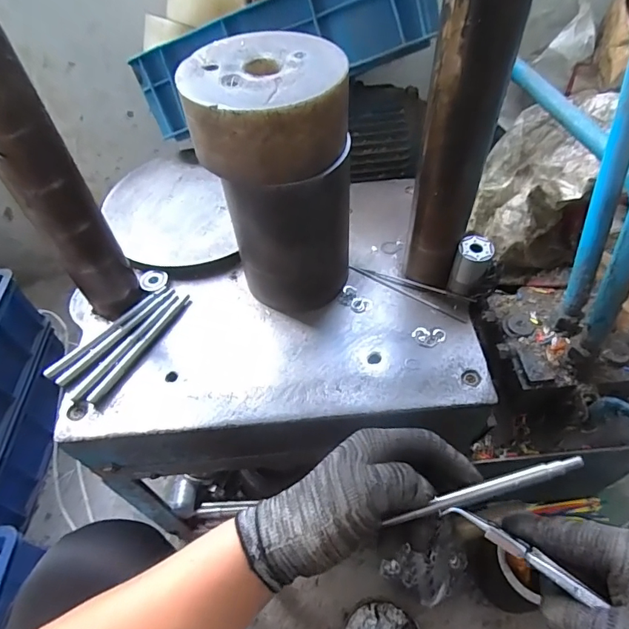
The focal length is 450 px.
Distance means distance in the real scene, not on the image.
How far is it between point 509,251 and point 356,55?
352 mm

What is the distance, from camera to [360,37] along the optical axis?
61.0 cm

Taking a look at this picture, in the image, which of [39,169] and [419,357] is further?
[419,357]

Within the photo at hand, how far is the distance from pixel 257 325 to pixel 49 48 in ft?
2.399

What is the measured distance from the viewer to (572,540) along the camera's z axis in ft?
0.924

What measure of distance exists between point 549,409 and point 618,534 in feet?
1.280

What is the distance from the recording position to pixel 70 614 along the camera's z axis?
11.56 inches

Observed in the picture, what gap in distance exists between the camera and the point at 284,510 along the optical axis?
30.3 centimetres

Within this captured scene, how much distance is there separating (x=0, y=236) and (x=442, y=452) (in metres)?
1.302

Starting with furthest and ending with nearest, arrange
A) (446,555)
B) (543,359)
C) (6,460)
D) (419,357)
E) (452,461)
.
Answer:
(6,460), (446,555), (543,359), (419,357), (452,461)

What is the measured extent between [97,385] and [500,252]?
1.840 feet

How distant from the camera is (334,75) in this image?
37.3 cm

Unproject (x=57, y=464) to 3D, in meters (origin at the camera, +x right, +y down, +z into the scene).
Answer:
(-0.513, 0.299, 0.895)

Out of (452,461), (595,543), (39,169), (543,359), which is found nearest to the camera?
(595,543)

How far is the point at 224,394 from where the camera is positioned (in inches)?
19.06

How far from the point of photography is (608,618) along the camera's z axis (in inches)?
9.94

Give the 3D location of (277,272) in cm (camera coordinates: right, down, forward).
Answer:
(-4.2, -4.6, 50.2)

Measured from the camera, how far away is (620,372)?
1.872ft

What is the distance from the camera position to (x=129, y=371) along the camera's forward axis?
0.501 m

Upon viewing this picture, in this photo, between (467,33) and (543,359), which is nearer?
(467,33)

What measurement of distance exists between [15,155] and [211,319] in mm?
251

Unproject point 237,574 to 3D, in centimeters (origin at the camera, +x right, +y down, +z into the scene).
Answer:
(-5.0, 16.9, 29.2)
